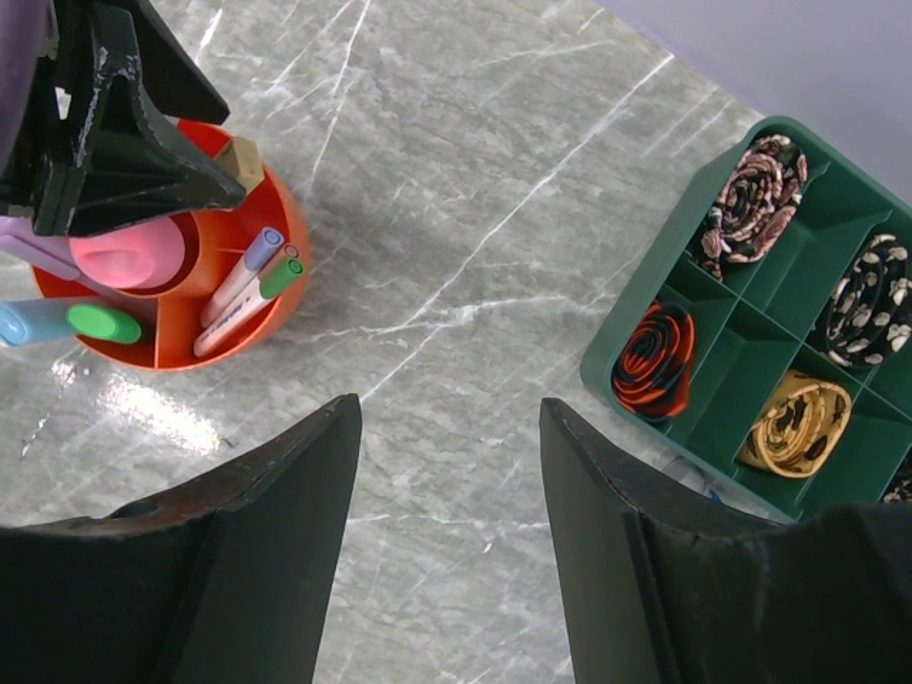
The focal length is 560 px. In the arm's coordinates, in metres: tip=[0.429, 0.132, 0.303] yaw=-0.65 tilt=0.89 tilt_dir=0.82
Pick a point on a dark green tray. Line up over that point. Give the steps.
Dark green tray: pixel (755, 319)
Going straight down, the gripper lands at: (418, 366)
Error right in the image ~ 0.249 m
Error up in the image ~ 0.035 m
Image right, in the arm's axes = (cos(yaw), sin(yaw)) = (cos(-0.65), sin(-0.65)) = (0.796, -0.605)
Image up, in the arm's axes = (-sin(yaw), cos(yaw)) = (0.605, 0.796)
Move = error right * image right + error up * image up = 0.249 * (0.796, -0.605) + 0.035 * (0.605, 0.796) = (0.219, -0.123) m
Target = tip + move = (0.429, 0.132) + (0.219, -0.123) = (0.648, 0.009) m
Length of the move = sqrt(0.219**2 + (-0.123)**2) = 0.251 m
Lined up to begin with (within 0.02 m)? 0.251 >= 0.02, so no
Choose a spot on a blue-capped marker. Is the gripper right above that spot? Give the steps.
Blue-capped marker: pixel (267, 242)
Going straight down, the gripper lands at: (418, 366)
Error right in the image ~ -0.085 m
Error up in the image ~ 0.072 m
Image right, in the arm's axes = (cos(yaw), sin(yaw)) = (cos(-0.65), sin(-0.65)) = (0.796, -0.605)
Image up, in the arm's axes = (-sin(yaw), cos(yaw)) = (0.605, 0.796)
Move = error right * image right + error up * image up = -0.085 * (0.796, -0.605) + 0.072 * (0.605, 0.796) = (-0.024, 0.109) m
Target = tip + move = (0.429, 0.132) + (-0.024, 0.109) = (0.405, 0.241) m
Length of the move = sqrt((-0.024)**2 + 0.109**2) = 0.112 m
Lined up (within 0.02 m)? 0.112 >= 0.02, so no
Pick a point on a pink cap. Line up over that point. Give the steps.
Pink cap: pixel (140, 255)
Going straight down, the gripper lands at: (418, 366)
Error right in the image ~ -0.136 m
Error up in the image ~ 0.060 m
Image right, in the arm's axes = (cos(yaw), sin(yaw)) = (cos(-0.65), sin(-0.65)) = (0.796, -0.605)
Image up, in the arm's axes = (-sin(yaw), cos(yaw)) = (0.605, 0.796)
Move = error right * image right + error up * image up = -0.136 * (0.796, -0.605) + 0.060 * (0.605, 0.796) = (-0.072, 0.130) m
Target = tip + move = (0.429, 0.132) + (-0.072, 0.130) = (0.357, 0.262) m
Length of the move = sqrt((-0.072)**2 + 0.130**2) = 0.149 m
Lined up to begin with (within 0.02 m)? 0.149 >= 0.02, so no
